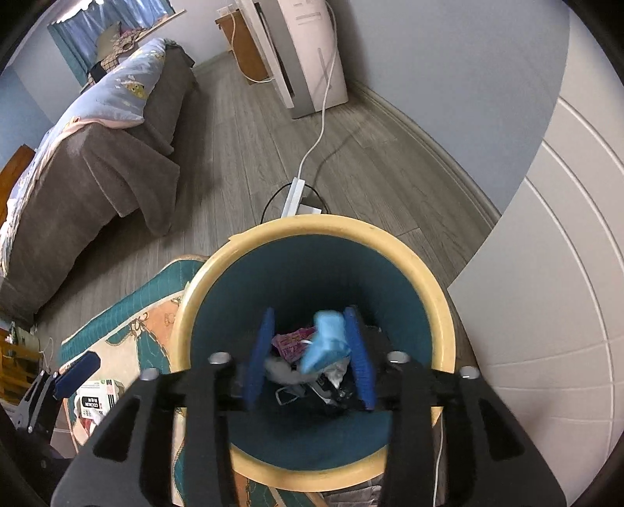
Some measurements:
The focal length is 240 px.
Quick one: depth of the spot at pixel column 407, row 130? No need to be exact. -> 0.58 meters
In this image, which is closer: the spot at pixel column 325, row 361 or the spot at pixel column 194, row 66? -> the spot at pixel column 325, row 361
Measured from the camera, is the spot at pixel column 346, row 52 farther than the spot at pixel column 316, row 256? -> yes
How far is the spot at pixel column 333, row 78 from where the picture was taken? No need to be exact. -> 0.68 meters
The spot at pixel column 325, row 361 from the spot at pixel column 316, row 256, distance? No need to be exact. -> 0.13 meters
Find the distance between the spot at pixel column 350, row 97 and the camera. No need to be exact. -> 0.78 meters
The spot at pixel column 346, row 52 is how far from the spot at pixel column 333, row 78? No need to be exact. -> 0.13 meters
